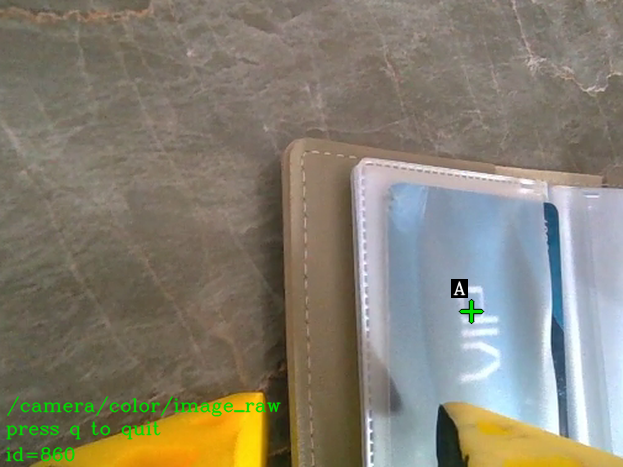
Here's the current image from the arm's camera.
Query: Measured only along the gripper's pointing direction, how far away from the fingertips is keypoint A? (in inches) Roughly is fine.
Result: 1 inch
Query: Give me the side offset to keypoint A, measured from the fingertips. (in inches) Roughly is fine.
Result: right: 1 inch
